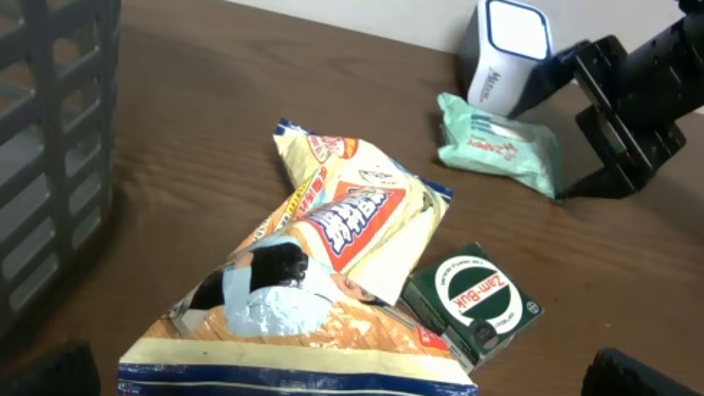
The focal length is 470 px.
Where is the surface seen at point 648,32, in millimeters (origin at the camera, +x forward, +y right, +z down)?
(590, 375, -209)

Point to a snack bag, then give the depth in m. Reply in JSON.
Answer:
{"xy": [308, 282], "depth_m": 0.177}

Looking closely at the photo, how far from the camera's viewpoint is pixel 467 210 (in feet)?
1.231

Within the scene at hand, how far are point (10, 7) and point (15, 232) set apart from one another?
0.076 metres

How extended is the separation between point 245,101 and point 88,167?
0.222m

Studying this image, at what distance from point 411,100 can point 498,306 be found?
0.268 m

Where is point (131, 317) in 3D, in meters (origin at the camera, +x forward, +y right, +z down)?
(0.241, -0.115, 0.062)

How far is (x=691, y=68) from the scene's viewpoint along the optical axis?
0.935ft

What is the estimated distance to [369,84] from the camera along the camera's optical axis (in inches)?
19.16

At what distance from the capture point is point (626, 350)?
30.8 cm

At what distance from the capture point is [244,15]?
0.533m

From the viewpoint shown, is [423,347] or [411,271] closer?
[423,347]

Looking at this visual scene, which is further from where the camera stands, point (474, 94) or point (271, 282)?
point (474, 94)

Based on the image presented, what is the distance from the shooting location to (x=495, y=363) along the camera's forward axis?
0.905 feet

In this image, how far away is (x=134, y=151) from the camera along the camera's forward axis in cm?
33.0

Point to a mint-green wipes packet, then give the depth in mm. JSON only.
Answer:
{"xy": [503, 141], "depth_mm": 417}

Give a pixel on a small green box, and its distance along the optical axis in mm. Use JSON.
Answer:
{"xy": [474, 304], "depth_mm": 270}

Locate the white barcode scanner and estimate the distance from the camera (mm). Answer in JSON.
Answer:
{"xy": [507, 49], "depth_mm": 474}

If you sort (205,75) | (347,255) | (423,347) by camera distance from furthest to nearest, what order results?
(205,75)
(347,255)
(423,347)

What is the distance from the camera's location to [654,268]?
38.1 cm

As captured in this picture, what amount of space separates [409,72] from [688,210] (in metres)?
0.321
